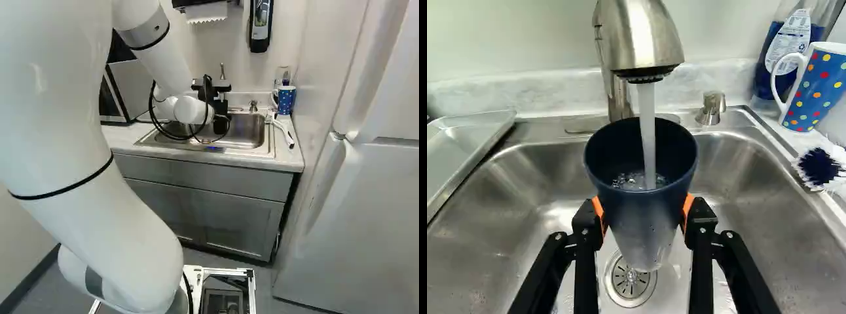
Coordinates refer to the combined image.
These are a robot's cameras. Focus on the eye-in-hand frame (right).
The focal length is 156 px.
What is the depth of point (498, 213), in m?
0.294
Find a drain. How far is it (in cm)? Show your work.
Location: (641, 297)
Edge pixels: (605, 271), (651, 295)
Apparent size = √((651 − 605)² + (295 − 271)²) = 52 px
Actual size ≈ 10.9 cm
Depth = focal length × actual size ÷ apparent size = 156 × 10.9 ÷ 52 = 32.7 cm
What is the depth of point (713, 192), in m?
0.400
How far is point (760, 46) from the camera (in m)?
0.347
